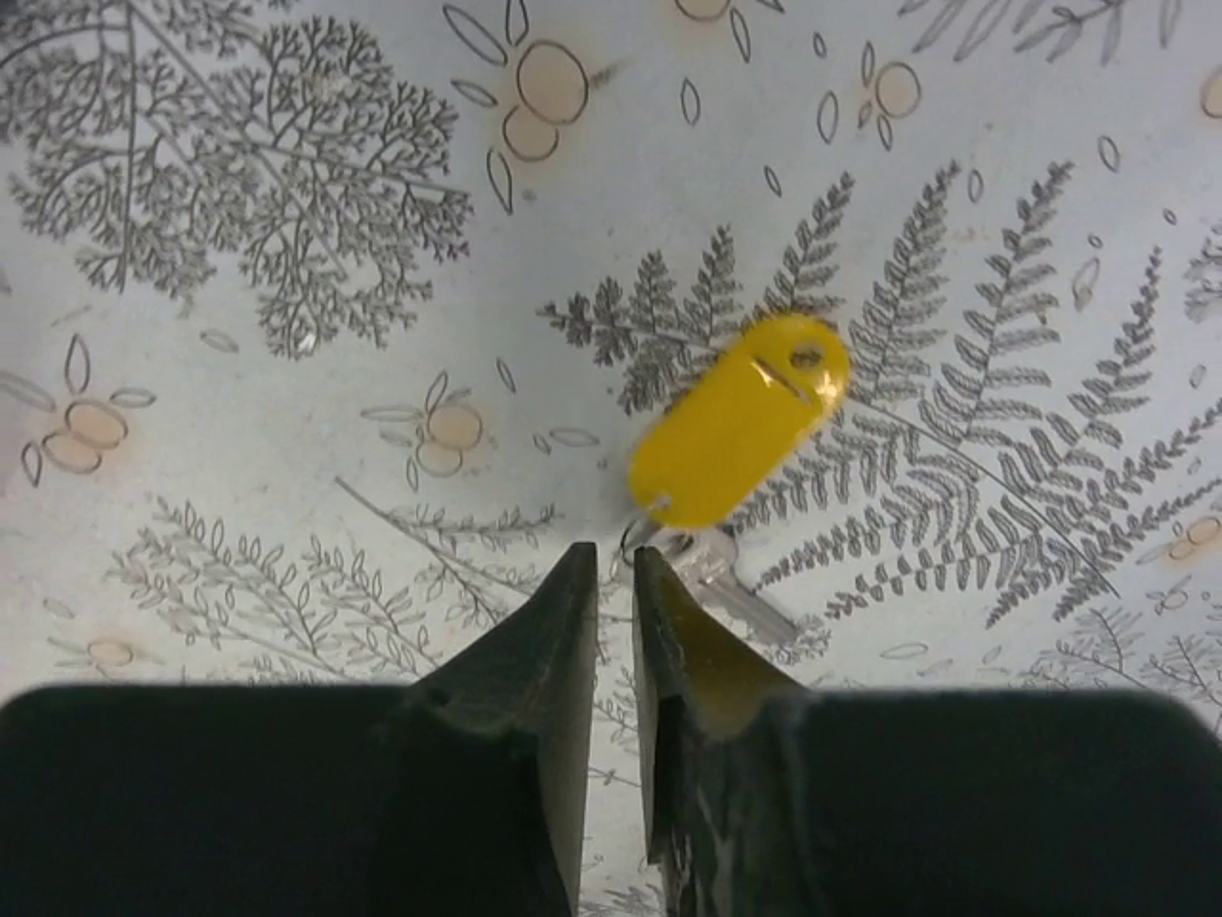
Estimate depth: the yellow key at [736, 444].
Options: 3.7 inches | 5.5 inches
5.5 inches
I'd like the real length of the yellow key at [736, 444], please.
Options: 1.1 inches | 2.0 inches
2.0 inches
